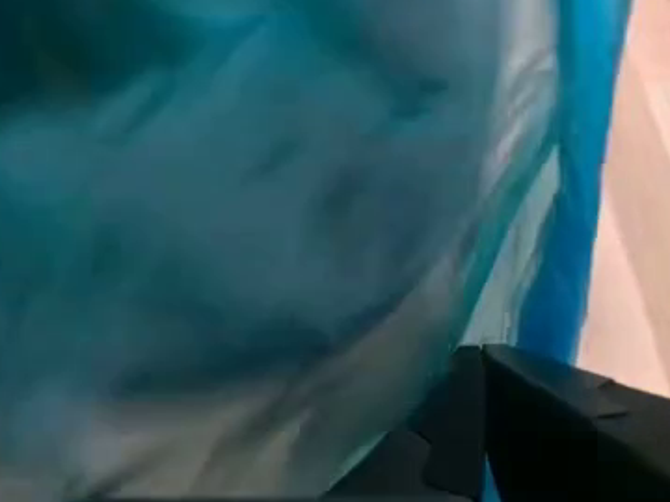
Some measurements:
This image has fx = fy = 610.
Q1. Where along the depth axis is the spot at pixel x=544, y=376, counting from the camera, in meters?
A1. Roughly 0.082 m from the viewpoint.

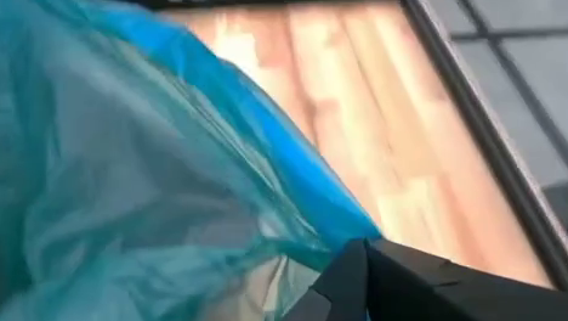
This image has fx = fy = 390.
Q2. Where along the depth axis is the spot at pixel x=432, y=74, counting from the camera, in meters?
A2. Roughly 0.505 m from the viewpoint.

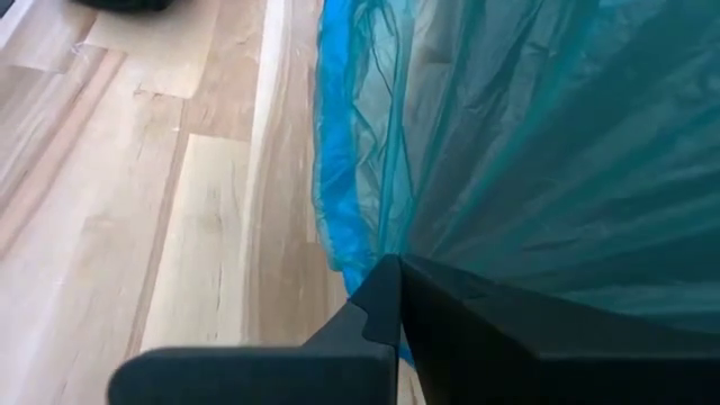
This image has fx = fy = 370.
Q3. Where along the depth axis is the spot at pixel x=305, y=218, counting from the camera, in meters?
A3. Roughly 0.260 m from the viewpoint.

